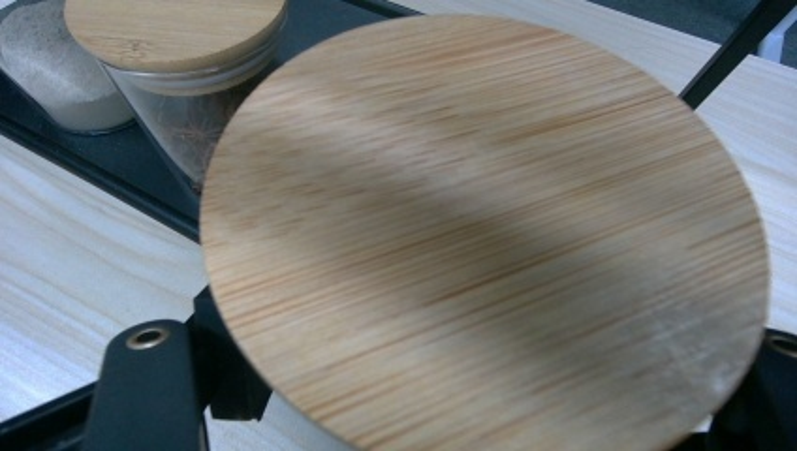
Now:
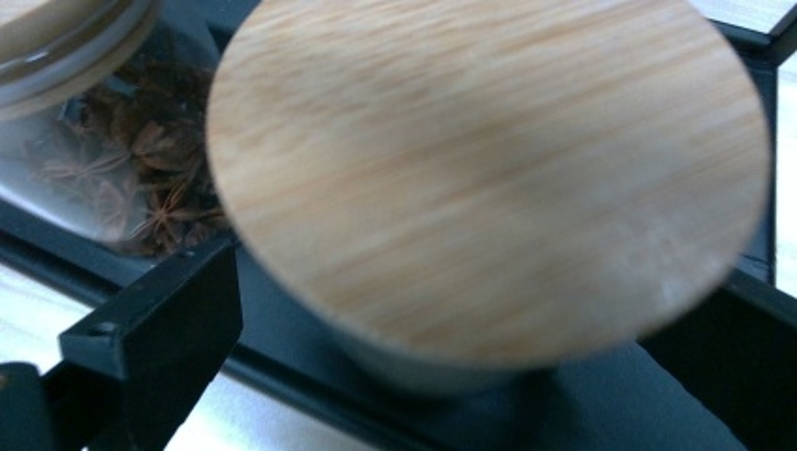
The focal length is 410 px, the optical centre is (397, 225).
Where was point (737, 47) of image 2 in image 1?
hidden
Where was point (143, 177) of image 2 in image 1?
hidden
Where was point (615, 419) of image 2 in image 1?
hidden
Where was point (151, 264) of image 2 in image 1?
hidden
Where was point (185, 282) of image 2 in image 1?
on the gripper
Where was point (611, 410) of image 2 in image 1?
hidden
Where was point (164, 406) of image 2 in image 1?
on the gripper
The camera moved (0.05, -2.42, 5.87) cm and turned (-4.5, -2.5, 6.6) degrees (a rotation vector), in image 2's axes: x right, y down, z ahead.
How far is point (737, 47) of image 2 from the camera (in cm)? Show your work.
Same point in image 1: hidden, so can't triangulate
Estimated depth: about 17.1 cm
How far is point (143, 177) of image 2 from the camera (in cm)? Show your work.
Same point in image 1: hidden, so can't triangulate
Estimated depth: about 10.0 cm
